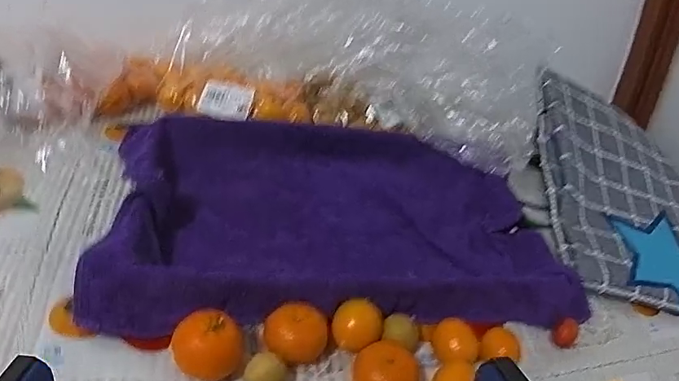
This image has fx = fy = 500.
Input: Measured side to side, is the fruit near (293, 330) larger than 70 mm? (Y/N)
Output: N
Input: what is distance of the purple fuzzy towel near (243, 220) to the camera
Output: 40.3 cm
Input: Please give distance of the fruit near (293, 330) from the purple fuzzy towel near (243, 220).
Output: 13.0 cm
